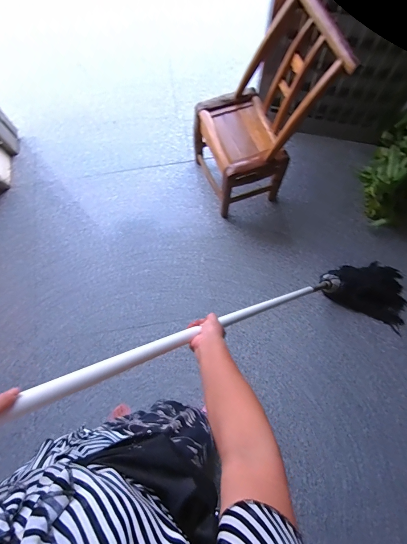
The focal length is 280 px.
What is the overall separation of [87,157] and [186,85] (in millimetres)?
641

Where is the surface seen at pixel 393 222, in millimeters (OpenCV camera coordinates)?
(816, -205, 1242)

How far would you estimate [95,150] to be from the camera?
1438 mm

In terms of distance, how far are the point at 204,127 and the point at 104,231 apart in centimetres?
62.0

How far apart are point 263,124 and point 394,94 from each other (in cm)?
53.1

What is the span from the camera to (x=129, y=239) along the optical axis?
1.315m

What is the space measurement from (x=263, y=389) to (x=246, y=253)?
583 millimetres

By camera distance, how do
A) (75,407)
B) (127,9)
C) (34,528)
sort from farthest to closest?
(127,9) > (75,407) > (34,528)

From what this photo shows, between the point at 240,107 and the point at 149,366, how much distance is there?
1096mm

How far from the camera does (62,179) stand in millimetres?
1410

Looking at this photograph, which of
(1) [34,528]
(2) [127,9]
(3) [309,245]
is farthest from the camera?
(2) [127,9]

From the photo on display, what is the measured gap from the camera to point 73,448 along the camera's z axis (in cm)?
39.1

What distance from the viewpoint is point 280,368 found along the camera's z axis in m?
1.142

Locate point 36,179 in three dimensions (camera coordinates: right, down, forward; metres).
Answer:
(-0.813, -0.443, 1.413)

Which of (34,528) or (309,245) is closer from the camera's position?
(34,528)

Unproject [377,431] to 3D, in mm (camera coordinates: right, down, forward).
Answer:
(683, 627, 1066)

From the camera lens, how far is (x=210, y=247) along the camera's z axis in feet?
4.249

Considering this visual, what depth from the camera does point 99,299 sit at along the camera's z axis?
1230 mm

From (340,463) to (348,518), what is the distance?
180mm

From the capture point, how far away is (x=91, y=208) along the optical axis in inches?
53.87

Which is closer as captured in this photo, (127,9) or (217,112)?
(217,112)

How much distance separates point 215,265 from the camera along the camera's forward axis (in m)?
1.277

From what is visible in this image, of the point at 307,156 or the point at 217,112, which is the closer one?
the point at 217,112
